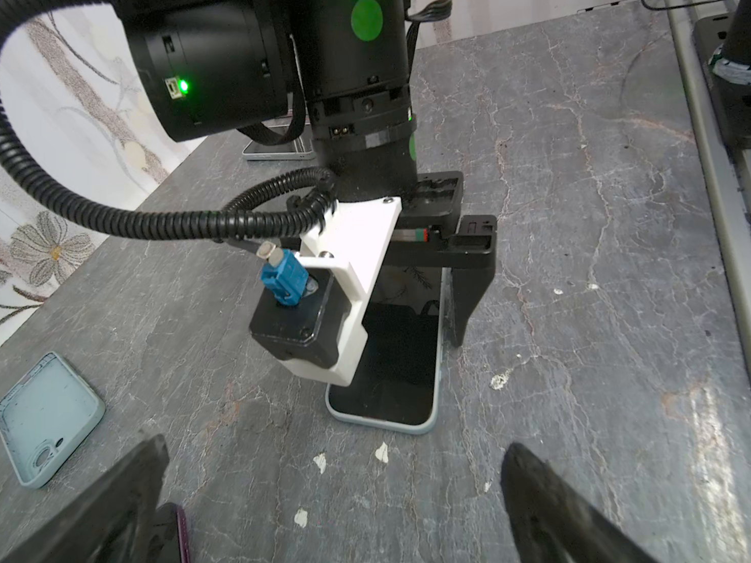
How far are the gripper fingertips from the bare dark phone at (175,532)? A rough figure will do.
20 cm.
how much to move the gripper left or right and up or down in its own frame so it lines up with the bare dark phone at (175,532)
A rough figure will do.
10 cm to the left, then 16 cm down.
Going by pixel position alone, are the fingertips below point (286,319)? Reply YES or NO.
YES.
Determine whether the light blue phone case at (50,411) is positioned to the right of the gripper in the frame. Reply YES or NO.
NO.
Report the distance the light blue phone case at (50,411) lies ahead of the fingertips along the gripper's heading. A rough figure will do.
18 cm.
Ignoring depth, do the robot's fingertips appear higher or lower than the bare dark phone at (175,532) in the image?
Higher.
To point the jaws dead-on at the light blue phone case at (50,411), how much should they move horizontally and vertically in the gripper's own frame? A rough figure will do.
28 cm to the left, then 19 cm down.
